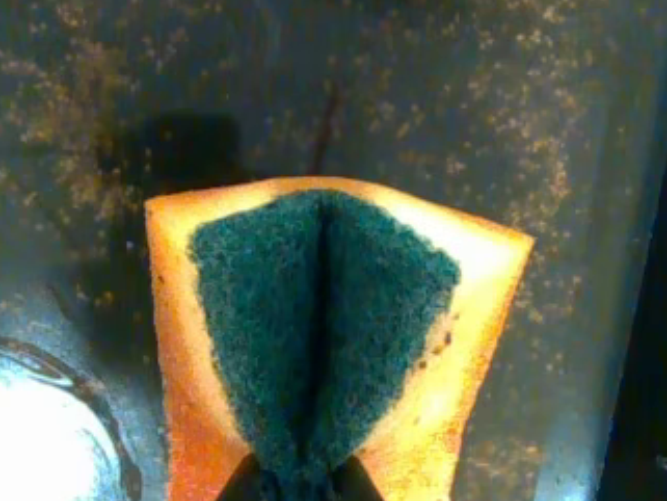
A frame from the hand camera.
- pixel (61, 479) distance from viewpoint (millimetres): 149
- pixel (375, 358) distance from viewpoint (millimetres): 93
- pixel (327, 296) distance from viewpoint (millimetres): 95
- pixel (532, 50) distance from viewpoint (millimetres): 163
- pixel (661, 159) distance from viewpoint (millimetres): 172
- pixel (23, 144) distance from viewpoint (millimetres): 138
